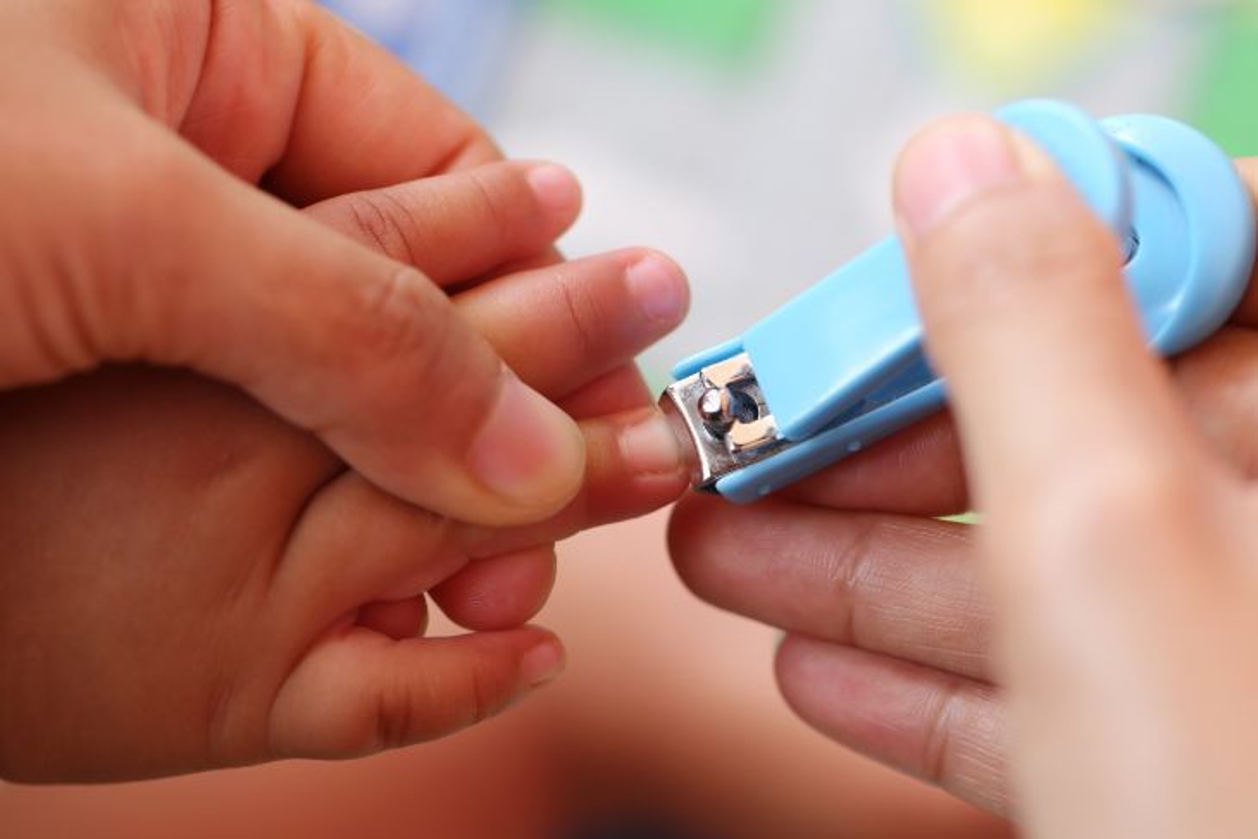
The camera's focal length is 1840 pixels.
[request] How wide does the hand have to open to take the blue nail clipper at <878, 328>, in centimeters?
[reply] 1.8
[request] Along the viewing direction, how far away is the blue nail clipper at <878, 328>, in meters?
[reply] 0.197
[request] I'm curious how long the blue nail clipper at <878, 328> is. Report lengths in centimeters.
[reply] 6.7
